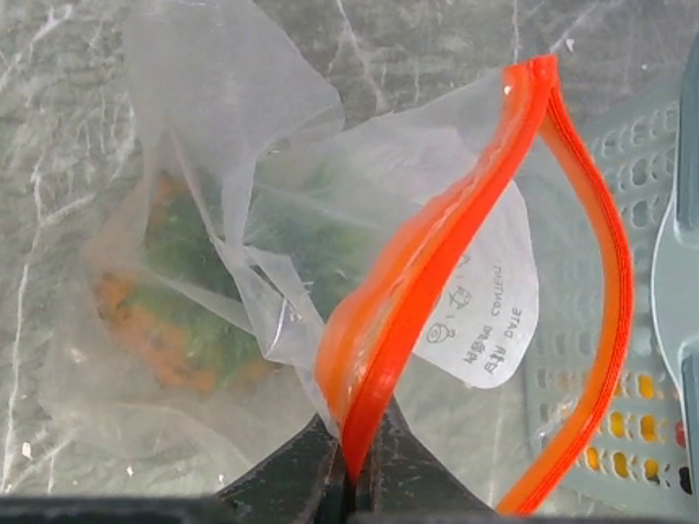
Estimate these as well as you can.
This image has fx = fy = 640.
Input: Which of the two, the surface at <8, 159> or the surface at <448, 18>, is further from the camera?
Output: the surface at <448, 18>
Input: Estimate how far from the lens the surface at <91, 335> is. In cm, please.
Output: 32.8 cm
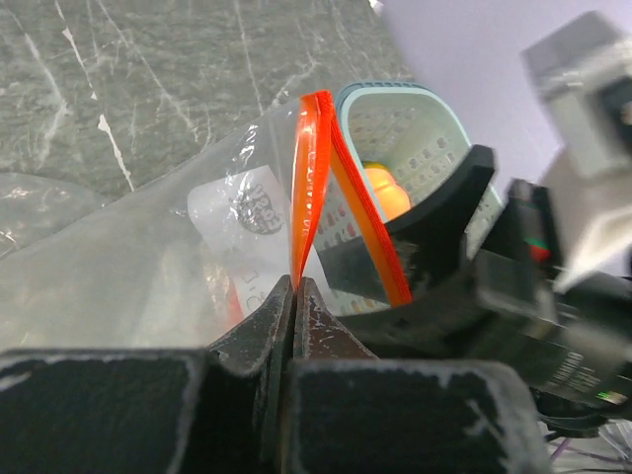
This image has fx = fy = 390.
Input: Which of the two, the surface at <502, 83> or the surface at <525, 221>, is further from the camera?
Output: the surface at <502, 83>
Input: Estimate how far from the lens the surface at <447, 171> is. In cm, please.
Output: 46.4 cm
